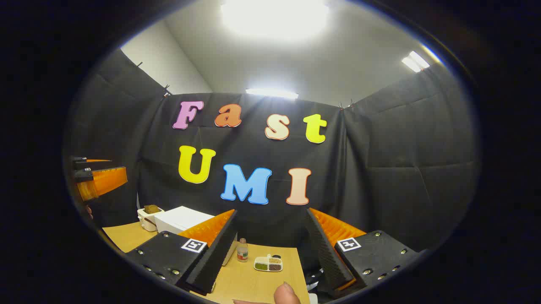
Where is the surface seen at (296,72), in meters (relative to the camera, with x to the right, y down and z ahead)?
(0.449, -1.618, 1.900)

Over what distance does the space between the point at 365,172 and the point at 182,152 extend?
132.1cm

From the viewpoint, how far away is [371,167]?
0.658 metres

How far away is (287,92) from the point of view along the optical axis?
8.405ft

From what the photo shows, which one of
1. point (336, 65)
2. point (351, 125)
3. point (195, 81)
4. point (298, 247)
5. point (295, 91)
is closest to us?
point (298, 247)

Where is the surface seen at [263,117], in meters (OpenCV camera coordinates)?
(-0.062, -0.345, 1.037)

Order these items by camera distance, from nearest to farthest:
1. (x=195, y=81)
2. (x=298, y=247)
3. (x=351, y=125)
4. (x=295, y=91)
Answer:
1. (x=298, y=247)
2. (x=351, y=125)
3. (x=195, y=81)
4. (x=295, y=91)

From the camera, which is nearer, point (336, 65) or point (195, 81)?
point (336, 65)

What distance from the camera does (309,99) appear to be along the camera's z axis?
8.795 ft

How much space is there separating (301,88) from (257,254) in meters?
2.890

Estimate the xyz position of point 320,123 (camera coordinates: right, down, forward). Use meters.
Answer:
(0.416, -0.305, 1.062)

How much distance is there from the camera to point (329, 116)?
1.094 m

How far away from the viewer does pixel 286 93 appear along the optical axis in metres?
2.573

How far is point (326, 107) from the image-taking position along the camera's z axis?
1118mm

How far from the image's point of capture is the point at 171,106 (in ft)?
3.201

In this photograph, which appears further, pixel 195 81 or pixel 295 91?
pixel 295 91

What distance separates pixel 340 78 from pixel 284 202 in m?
2.411

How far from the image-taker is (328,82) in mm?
2011

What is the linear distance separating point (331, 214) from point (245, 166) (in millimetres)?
733

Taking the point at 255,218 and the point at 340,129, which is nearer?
the point at 255,218

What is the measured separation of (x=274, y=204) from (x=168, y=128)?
115.3cm

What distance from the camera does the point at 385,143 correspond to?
58.3cm

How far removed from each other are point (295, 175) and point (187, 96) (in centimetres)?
128.4
